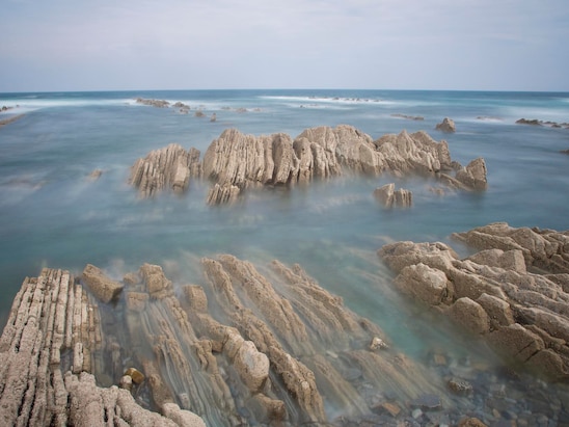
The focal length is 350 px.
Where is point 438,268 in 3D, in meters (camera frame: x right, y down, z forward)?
(3.56, 1.27, 8.29)

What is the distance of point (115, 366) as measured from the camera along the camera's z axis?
19.7 ft

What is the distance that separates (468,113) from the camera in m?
57.5

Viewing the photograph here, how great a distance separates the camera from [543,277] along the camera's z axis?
7528 millimetres

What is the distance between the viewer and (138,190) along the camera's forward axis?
49.5ft

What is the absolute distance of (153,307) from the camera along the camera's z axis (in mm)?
7586

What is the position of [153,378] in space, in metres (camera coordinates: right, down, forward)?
(-2.11, 2.65, 5.62)

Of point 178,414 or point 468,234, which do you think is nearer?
point 178,414

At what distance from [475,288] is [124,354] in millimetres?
7084

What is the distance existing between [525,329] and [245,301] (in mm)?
5377

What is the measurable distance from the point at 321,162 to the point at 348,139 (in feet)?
8.71

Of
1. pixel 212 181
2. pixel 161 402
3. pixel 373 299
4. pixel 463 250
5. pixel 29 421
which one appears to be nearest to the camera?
pixel 29 421

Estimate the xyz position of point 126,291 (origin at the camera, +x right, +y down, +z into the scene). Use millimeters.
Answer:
(-3736, 1833, 8238)

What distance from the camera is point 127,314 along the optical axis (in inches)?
292

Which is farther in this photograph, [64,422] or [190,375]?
[190,375]

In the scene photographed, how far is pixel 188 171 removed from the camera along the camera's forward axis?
15856 millimetres

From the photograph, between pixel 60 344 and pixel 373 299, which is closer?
pixel 60 344

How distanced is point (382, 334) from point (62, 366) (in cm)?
578

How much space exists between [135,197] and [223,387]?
10895 millimetres

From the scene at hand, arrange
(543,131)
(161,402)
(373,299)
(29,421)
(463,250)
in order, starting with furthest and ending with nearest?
1. (543,131)
2. (463,250)
3. (373,299)
4. (161,402)
5. (29,421)

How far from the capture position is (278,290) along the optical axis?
831cm

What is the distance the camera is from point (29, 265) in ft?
31.7

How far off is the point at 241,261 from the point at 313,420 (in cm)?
459
